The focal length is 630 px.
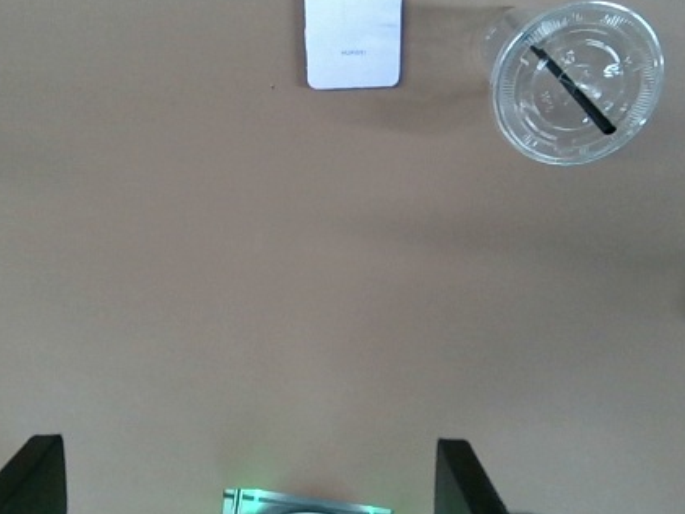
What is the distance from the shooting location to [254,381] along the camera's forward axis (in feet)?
2.155

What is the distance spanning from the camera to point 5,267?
1.941 ft

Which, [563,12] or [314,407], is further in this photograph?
[314,407]

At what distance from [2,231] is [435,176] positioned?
40.6cm

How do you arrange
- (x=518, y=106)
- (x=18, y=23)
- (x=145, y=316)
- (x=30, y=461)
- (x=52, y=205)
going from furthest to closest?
(x=145, y=316) → (x=52, y=205) → (x=18, y=23) → (x=518, y=106) → (x=30, y=461)

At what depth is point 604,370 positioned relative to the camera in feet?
2.142

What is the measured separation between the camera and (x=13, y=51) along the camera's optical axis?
1.626 ft

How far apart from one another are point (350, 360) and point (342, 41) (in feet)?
1.034

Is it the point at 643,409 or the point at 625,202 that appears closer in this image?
the point at 625,202

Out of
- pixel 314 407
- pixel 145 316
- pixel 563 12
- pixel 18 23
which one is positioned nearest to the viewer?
pixel 563 12

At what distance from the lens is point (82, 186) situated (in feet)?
1.815

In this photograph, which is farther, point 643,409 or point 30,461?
point 643,409

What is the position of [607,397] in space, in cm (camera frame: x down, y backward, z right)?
(14.3, -66.8, 27.0)

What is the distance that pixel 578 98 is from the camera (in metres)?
0.377

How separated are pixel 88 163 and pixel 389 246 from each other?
0.282 meters

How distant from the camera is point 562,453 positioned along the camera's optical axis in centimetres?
70.3

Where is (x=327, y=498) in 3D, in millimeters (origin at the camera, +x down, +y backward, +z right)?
(281, -746, -18)

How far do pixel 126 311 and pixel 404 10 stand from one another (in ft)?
1.259

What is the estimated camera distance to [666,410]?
0.677 metres

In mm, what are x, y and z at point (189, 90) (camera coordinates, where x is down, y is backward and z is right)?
(-140, -515, -129)

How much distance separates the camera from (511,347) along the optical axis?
2.095 feet

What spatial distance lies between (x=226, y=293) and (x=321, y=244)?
0.348ft

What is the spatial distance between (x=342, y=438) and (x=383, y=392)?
0.247ft
